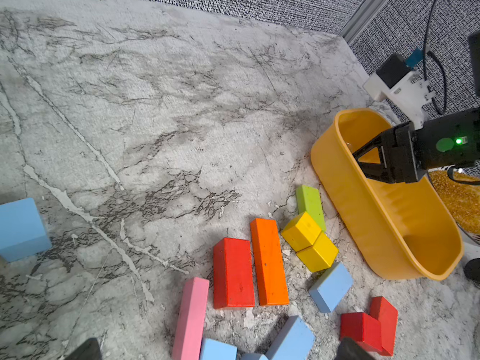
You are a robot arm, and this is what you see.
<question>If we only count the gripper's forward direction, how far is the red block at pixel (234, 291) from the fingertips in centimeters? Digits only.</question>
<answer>9.5</answer>
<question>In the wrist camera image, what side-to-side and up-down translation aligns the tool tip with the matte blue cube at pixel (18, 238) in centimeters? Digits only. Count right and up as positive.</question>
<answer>[-13.0, +0.1]</answer>
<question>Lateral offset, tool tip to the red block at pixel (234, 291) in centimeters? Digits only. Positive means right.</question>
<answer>+1.7</answer>
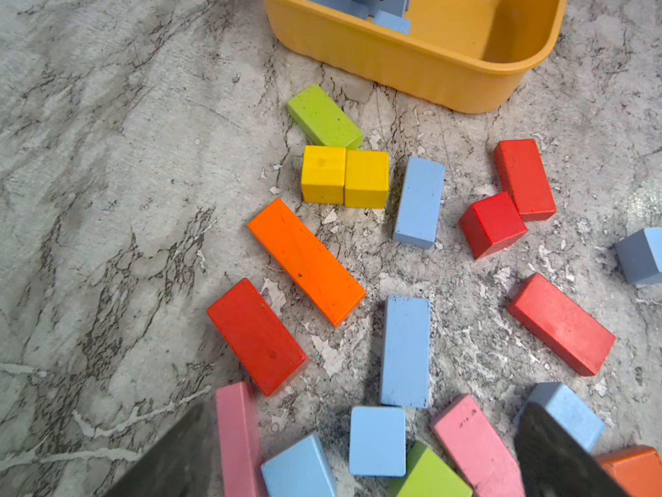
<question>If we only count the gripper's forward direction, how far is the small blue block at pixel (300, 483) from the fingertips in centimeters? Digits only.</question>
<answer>4.7</answer>
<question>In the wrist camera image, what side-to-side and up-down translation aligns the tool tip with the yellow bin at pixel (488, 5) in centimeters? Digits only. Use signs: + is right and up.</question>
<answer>[+12.3, +8.3]</answer>
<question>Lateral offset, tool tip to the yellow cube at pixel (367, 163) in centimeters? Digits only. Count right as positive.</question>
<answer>+0.6</answer>
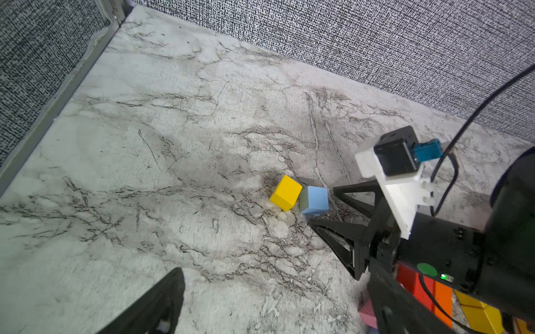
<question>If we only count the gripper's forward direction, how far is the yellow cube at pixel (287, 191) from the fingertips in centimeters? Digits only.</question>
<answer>13.7</answer>
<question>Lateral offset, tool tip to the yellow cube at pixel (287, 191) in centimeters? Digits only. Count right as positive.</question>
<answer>+1.8</answer>
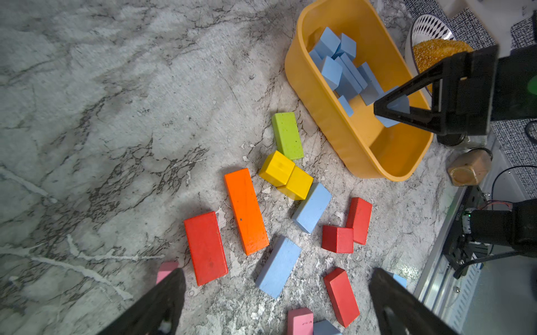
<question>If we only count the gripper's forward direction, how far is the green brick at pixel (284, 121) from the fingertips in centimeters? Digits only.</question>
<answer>17.9</answer>
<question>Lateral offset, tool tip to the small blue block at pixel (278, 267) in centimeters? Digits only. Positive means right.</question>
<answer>+0.5</answer>
